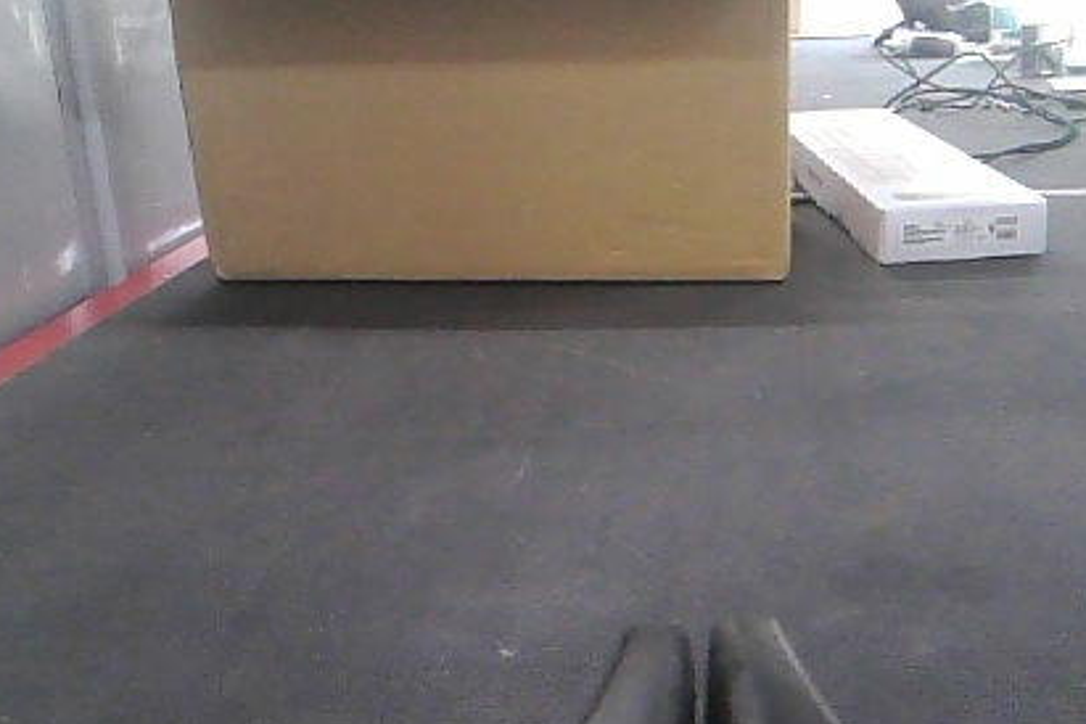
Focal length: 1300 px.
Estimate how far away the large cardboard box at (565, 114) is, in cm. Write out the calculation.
Physical size: about 45.3 cm
Endpoints: (188, 120), (785, 112)
Apparent size = sqrt((785 - 188)^2 + (120 - 112)^2) = 597 px
Distance = focal length * physical size / apparent size = 1300 * 45.3 / 597 = 98.6 cm
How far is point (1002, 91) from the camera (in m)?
2.08
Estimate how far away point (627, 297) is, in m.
0.98
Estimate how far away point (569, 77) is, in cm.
96.6
